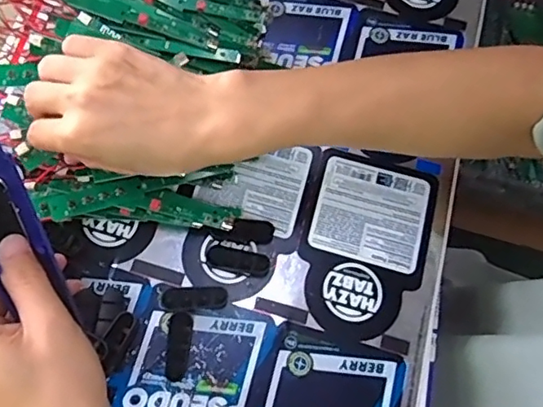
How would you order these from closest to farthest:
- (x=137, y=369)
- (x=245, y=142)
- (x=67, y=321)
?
(x=67, y=321) < (x=245, y=142) < (x=137, y=369)

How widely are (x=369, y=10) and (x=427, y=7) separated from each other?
0.171ft

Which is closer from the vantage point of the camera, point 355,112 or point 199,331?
point 355,112

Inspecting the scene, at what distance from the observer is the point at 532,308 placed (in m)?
0.398

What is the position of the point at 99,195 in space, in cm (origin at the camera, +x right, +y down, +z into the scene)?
(-12.7, -0.6, 40.1)

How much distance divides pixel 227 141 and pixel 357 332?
17.7 cm

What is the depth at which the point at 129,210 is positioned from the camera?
0.406 meters

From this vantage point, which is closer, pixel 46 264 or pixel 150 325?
pixel 46 264

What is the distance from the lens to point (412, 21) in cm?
49.9

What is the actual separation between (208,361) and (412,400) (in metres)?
0.145

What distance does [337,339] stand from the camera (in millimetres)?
411

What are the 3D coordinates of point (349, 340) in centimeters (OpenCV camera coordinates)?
(5.5, 9.9, 41.2)

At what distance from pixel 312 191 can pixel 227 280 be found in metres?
0.098

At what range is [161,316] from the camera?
403 mm

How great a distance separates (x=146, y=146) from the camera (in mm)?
330

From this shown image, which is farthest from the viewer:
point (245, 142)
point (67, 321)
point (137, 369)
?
point (137, 369)

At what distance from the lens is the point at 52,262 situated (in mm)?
310

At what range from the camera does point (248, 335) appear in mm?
406

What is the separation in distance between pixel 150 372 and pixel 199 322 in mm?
48

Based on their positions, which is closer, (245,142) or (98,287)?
(245,142)

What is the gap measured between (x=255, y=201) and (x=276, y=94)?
12.1 cm

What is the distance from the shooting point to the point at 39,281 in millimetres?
297

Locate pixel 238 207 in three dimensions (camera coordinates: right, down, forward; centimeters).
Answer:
(-2.6, 0.3, 43.5)
